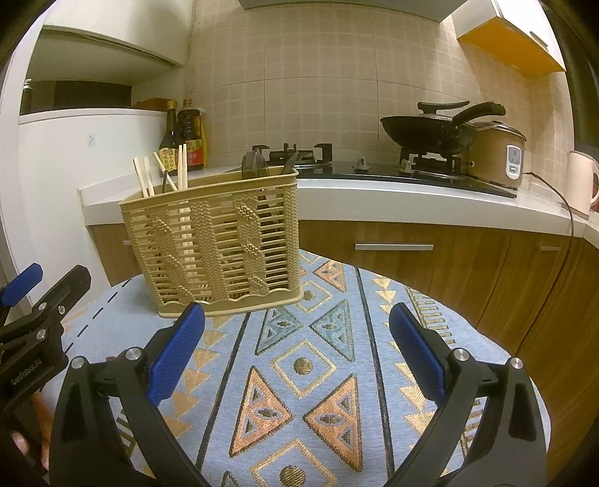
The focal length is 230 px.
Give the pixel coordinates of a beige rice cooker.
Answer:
[497,153]

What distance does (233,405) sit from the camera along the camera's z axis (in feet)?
0.478

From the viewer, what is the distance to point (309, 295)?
275 millimetres

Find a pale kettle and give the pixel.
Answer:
(582, 180)

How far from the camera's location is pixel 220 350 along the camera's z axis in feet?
0.656

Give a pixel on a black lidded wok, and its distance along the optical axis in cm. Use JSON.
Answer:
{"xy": [431, 128], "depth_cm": 45.9}

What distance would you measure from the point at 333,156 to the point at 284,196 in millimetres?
733

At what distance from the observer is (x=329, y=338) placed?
212mm

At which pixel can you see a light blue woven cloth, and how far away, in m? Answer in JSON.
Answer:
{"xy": [318, 356], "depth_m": 0.193}

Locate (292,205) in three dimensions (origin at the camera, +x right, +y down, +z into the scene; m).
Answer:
(-0.006, -0.036, 0.217)

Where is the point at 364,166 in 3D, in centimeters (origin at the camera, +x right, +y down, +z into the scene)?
(13.3, -15.4, 43.1)

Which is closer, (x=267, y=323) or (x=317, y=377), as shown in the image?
(x=317, y=377)

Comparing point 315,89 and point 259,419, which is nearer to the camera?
point 259,419

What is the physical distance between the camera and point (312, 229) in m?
0.364

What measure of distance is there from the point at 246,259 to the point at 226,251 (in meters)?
0.022

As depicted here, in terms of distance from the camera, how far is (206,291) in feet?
0.763

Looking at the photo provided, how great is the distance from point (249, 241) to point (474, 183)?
58.7cm

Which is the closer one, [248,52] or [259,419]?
[259,419]

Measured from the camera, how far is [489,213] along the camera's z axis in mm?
312

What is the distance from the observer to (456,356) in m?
0.060

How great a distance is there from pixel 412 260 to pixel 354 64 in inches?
31.65
